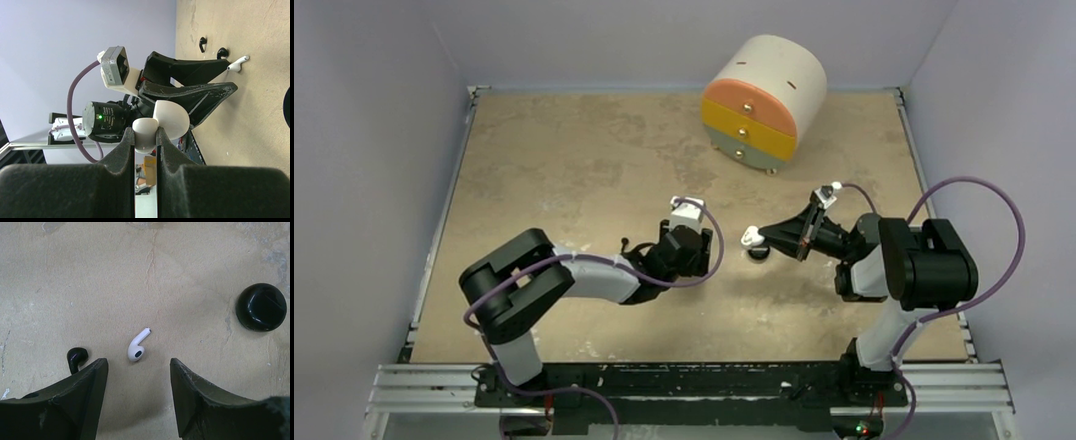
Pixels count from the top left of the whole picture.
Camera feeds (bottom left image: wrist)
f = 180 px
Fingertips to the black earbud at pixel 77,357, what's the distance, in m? Approximately 0.05 m.
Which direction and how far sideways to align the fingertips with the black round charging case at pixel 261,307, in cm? Right: 12 cm.
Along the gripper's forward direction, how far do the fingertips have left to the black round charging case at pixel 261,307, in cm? Approximately 5 cm.
